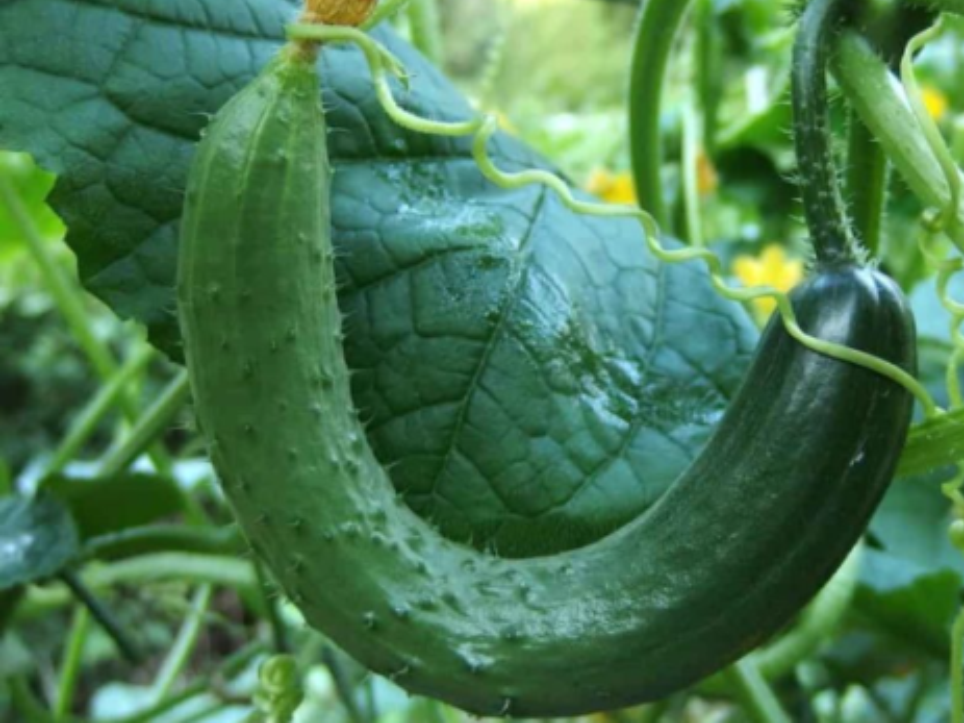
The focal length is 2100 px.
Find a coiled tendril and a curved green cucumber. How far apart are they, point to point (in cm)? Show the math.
Coiled tendril: at (581, 207), depth ≈ 45.7 cm
Curved green cucumber: at (465, 592), depth ≈ 42.5 cm
Offset in the image plane ≈ 8.3 cm
Depth offset = 45.7 − 42.5 = 3.2 cm
Straight-line distance = √(offset in the image plane² + depth offset²) = √(8.3² + 3.2²) = 8.9 cm
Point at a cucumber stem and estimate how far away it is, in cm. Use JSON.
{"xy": [658, 55], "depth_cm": 53.7}
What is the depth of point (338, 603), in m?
0.413
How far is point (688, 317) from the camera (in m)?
0.526
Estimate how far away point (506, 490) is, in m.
0.474
